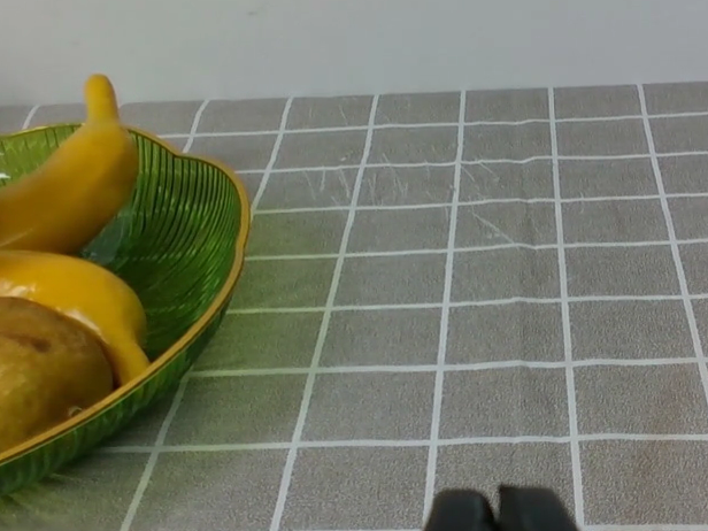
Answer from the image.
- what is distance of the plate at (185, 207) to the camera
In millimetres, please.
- around 456 millimetres
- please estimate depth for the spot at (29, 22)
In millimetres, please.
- around 584 millimetres
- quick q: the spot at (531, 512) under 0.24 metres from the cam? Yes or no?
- yes
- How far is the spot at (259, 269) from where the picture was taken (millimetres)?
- around 442 millimetres
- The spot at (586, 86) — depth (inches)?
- around 22.0 inches
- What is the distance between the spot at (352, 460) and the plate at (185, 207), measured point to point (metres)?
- around 0.162 metres
